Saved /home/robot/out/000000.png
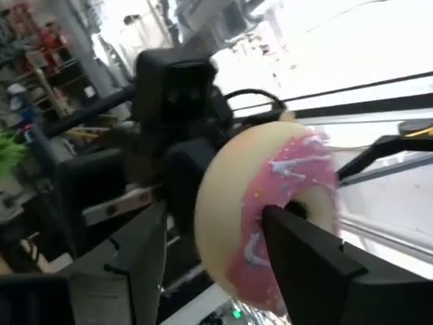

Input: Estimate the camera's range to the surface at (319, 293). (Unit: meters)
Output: 0.073
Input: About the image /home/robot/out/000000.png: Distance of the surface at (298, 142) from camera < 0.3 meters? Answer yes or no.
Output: Yes.
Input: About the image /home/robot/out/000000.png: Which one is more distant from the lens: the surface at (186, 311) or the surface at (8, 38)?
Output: surface at (8, 38)
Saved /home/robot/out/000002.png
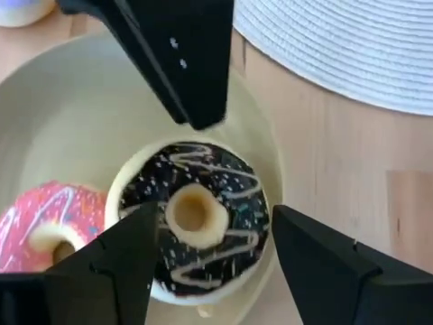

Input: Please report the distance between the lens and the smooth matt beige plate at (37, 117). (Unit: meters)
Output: 0.186
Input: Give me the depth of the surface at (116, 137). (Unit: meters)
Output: 0.185
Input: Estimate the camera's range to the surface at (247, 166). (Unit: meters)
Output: 0.153
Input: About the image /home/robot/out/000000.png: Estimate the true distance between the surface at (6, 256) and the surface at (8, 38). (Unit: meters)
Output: 3.798
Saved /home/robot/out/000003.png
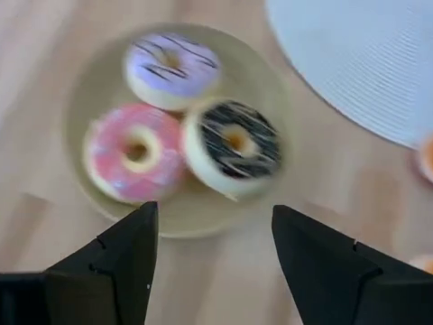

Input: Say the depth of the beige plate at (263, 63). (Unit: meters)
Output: 0.273
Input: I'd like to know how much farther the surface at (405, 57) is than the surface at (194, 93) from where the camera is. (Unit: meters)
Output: 0.088
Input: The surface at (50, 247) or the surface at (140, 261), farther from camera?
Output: surface at (50, 247)
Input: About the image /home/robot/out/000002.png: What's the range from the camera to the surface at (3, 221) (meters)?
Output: 0.144
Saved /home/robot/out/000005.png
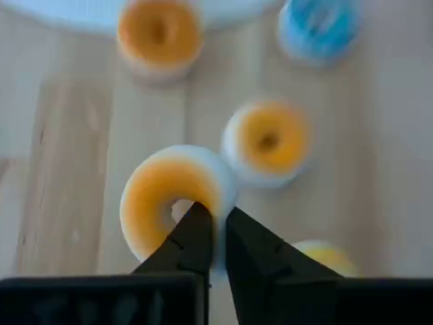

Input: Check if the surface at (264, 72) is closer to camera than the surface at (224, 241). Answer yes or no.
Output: No.
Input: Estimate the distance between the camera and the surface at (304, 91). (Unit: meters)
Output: 0.197
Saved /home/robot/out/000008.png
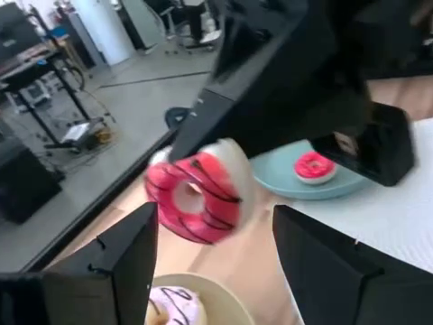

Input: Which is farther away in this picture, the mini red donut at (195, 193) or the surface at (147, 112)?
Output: surface at (147, 112)
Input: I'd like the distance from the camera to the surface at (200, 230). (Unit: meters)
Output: 0.118
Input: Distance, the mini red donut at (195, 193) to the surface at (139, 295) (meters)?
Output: 0.051
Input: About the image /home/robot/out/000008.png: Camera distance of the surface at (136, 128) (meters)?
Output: 2.998
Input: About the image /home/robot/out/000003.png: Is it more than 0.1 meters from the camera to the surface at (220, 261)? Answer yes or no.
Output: Yes.
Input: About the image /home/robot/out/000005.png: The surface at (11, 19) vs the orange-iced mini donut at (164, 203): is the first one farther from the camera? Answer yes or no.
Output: Yes.
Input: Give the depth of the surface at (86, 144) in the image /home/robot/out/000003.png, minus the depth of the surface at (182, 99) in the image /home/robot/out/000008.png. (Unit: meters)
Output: -2.899
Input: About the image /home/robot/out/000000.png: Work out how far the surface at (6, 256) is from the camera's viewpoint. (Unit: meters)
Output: 0.568
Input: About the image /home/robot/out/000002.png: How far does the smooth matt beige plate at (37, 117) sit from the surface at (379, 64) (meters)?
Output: 0.229
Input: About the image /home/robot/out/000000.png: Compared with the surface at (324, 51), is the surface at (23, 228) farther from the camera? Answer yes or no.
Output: No.
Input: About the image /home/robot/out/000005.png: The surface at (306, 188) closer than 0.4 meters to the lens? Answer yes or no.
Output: Yes.
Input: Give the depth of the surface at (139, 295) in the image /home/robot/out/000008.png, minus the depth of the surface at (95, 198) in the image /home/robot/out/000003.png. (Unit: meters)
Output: -0.139
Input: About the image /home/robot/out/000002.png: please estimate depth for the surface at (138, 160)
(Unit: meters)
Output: 0.139
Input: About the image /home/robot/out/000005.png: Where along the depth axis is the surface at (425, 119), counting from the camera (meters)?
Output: 0.209
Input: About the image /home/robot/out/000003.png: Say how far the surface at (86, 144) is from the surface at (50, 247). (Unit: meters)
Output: 0.089
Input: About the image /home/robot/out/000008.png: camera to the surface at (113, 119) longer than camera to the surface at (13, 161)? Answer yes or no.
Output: Yes.
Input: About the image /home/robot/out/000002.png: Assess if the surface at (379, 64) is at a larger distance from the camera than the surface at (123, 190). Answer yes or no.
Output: Yes.
